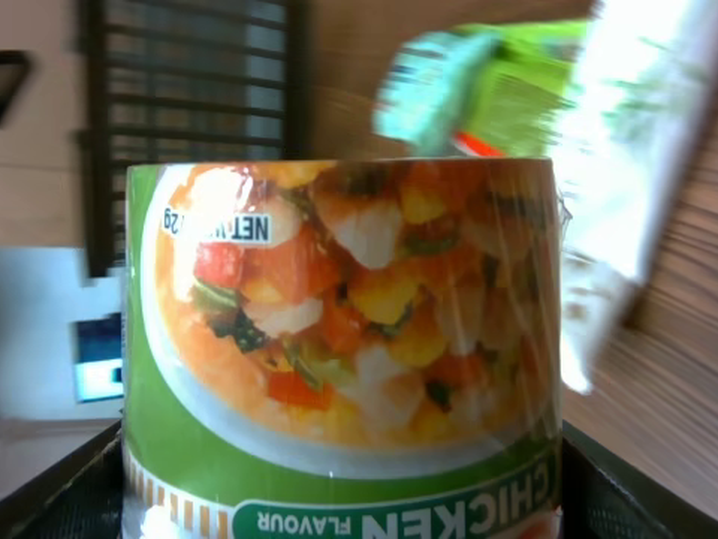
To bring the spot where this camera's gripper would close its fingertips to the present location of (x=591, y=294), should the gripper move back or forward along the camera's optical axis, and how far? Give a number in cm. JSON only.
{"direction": "forward", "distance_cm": 13.9}

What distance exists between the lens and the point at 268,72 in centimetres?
61.3

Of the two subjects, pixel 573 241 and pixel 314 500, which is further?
pixel 573 241

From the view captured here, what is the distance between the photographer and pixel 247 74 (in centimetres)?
59.8

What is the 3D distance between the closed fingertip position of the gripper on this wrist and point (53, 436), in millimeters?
503

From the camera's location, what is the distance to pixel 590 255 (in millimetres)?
232

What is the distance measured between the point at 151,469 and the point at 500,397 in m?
0.049

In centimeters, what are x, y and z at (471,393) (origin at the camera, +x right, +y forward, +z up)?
(1.5, 6.4, -1.6)

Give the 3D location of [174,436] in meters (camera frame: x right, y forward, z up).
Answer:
(-0.024, 0.063, -0.022)

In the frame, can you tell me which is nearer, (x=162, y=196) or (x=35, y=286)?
(x=162, y=196)

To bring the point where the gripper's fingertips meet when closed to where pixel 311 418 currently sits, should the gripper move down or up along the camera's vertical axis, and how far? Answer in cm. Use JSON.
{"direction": "up", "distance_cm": 1.6}

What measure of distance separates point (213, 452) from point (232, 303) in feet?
0.064

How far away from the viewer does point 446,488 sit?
0.062m

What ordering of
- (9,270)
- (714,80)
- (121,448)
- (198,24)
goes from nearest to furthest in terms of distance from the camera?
(121,448) < (714,80) < (198,24) < (9,270)

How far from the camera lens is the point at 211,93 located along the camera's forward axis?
1.899 ft

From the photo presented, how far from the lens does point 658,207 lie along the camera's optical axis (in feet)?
0.721

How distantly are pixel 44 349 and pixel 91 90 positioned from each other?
255.8 centimetres

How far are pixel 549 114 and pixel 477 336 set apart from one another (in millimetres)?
229

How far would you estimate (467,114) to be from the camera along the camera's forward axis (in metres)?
0.299

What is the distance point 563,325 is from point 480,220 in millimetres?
194

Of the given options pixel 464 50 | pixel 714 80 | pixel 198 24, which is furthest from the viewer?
pixel 198 24

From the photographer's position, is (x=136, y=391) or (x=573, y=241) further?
(x=573, y=241)

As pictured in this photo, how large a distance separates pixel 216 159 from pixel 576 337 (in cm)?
49.3

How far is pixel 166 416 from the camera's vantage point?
64 mm

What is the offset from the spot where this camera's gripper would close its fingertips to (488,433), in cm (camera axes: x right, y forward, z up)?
(2.1, -3.0, 1.3)

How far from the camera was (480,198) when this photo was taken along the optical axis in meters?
0.064

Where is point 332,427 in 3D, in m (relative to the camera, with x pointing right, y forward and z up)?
(-0.003, 0.058, -0.019)
